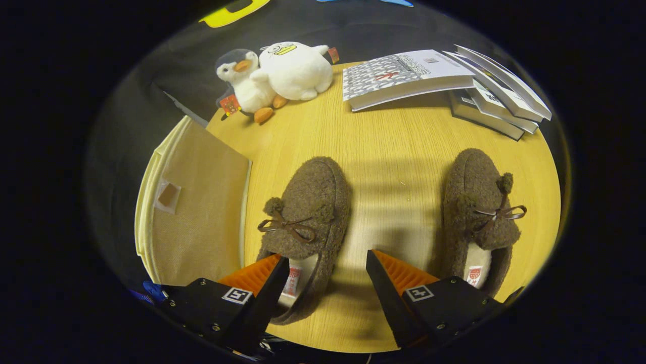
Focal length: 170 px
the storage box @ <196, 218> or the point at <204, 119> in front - The storage box @ <196, 218>.
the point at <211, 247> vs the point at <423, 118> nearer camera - The point at <211, 247>.
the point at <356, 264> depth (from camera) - 19 cm.
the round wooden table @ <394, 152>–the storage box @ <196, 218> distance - 31 cm.
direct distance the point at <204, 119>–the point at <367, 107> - 106 cm.
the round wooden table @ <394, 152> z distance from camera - 23 cm.
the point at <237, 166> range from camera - 29 cm.
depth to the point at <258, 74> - 26 cm.
